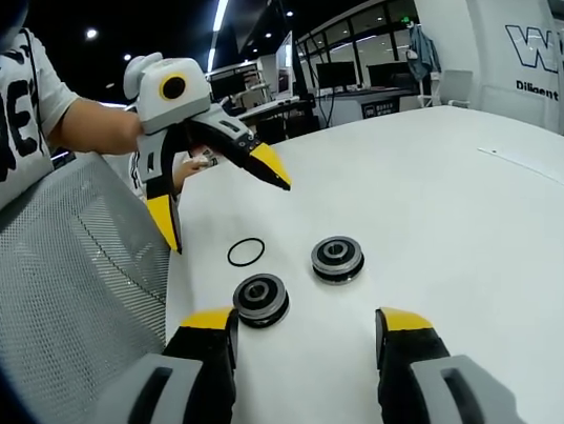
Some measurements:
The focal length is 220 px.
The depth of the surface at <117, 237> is 21.8 centimetres.
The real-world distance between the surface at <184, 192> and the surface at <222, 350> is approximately 46.0 centimetres.
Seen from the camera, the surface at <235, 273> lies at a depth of 21.1 centimetres.
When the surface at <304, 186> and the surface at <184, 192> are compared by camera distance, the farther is the surface at <184, 192>.
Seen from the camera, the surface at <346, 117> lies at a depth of 206.1 centimetres.
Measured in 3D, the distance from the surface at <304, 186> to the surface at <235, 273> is 17.9 centimetres.
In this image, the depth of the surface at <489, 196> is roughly 19.0 centimetres.
